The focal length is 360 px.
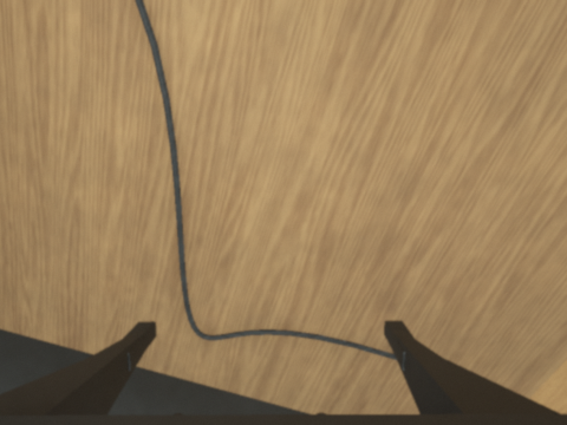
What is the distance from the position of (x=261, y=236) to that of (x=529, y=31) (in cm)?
31.5

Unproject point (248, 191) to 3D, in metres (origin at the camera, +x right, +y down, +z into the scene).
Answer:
(-0.038, -0.022, 0.387)

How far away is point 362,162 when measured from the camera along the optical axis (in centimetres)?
36.2

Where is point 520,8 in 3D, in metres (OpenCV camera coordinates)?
(0.195, -0.168, 0.293)

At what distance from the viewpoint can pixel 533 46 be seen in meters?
0.304

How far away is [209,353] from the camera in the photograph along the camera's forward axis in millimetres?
501

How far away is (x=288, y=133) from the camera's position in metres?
0.356

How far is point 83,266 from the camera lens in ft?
1.485

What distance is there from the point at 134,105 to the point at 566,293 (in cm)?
51.7

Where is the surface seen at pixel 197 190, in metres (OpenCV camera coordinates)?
(-0.094, -0.024, 0.392)

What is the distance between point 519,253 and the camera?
15.38 inches

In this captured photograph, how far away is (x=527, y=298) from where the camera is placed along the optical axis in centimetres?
41.5

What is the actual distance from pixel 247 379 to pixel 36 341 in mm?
538

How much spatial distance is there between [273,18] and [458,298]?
36.5 cm

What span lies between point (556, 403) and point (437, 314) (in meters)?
1.725

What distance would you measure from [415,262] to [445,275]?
0.133 ft

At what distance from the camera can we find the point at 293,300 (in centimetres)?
44.7

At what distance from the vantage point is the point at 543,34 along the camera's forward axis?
0.299 metres
